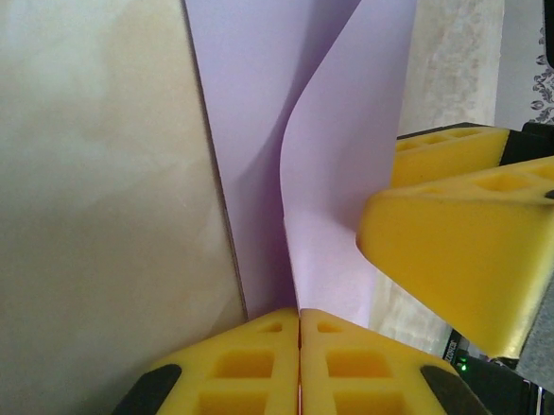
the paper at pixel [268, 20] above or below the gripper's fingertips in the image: Above.
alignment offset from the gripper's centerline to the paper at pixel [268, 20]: Left by 1 centimetre and up by 7 centimetres.
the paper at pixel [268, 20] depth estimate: 8 centimetres.
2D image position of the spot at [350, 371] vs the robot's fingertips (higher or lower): Lower.
